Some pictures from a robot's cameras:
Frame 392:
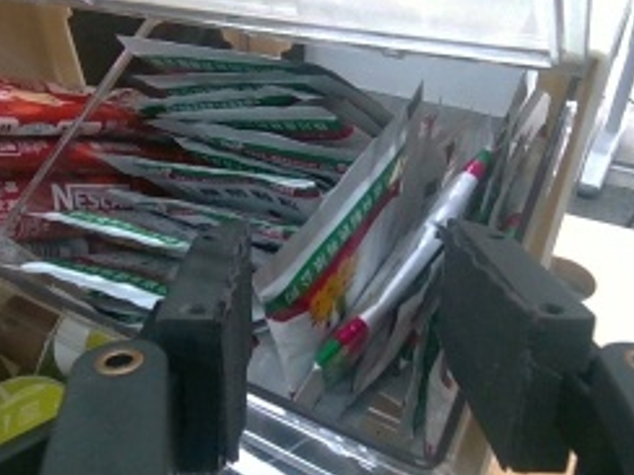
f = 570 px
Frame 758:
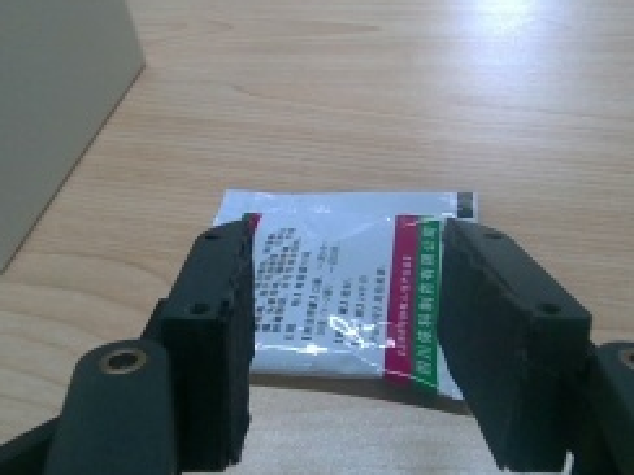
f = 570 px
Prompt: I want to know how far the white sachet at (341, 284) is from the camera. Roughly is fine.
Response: About 6 inches

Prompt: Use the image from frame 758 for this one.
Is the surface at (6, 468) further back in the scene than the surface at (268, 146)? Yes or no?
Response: No

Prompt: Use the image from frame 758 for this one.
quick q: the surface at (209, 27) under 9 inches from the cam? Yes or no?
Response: No

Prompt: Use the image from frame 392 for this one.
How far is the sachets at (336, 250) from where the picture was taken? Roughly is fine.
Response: About 5 inches

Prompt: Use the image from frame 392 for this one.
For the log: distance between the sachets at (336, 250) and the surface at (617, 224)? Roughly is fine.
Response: About 63 inches

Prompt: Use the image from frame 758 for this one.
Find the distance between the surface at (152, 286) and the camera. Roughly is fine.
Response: About 7 inches

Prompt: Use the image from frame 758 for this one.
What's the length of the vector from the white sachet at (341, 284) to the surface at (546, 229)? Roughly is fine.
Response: About 3 inches

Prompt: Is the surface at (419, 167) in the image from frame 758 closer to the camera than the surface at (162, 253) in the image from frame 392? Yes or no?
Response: No

